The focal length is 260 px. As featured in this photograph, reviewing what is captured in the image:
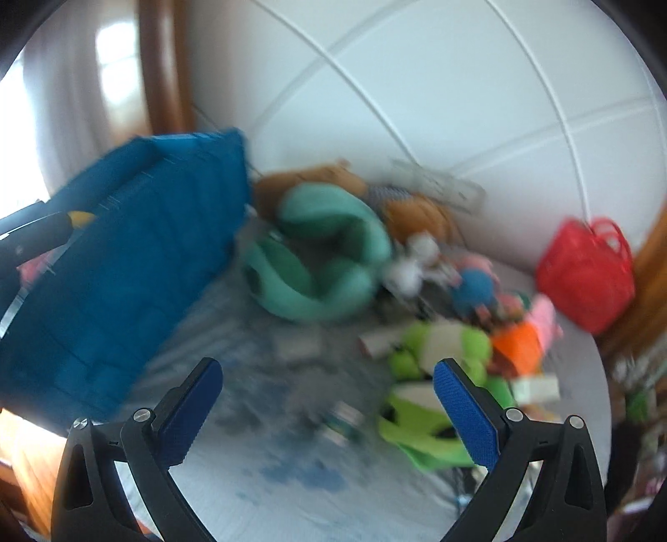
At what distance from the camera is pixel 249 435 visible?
0.344 m

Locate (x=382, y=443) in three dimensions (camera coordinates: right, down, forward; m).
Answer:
(0.085, 0.251, 0.343)

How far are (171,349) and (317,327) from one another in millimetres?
295

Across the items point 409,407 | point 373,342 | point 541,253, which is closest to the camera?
point 409,407

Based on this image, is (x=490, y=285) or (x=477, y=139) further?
(x=477, y=139)

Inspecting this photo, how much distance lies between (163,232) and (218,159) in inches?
5.83

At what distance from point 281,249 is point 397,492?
1.498 feet

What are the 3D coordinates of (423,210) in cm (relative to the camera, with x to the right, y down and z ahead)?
(18.8, -14.5, 46.5)

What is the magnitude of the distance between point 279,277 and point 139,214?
24.6 centimetres

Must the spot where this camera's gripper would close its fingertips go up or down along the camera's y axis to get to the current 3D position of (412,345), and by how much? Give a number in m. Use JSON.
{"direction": "down", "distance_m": 0.056}

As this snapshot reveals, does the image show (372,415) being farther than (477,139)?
No

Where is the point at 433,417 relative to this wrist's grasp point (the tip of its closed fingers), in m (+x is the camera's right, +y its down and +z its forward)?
(0.133, 0.132, 0.146)

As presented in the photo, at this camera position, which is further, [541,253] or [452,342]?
[541,253]

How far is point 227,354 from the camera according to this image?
16.99 inches

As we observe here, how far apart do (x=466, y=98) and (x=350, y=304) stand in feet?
1.742

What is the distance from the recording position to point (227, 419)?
0.357 m

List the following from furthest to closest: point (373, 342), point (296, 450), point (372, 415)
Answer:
1. point (373, 342)
2. point (372, 415)
3. point (296, 450)

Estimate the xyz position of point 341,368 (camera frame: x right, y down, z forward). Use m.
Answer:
(0.024, 0.145, 0.428)

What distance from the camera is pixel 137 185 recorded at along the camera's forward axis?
24.9cm

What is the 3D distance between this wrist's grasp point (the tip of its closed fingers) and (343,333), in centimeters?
34.7

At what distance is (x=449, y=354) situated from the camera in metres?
0.335

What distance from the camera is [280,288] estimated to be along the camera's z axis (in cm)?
42.3

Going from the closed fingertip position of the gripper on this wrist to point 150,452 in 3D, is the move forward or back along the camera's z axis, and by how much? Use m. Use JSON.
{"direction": "back", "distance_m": 0.082}

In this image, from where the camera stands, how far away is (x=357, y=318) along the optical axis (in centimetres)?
49.3

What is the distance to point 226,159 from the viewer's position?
1.210 feet

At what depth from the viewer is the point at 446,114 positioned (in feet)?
1.482

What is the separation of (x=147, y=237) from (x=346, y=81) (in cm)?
54.8
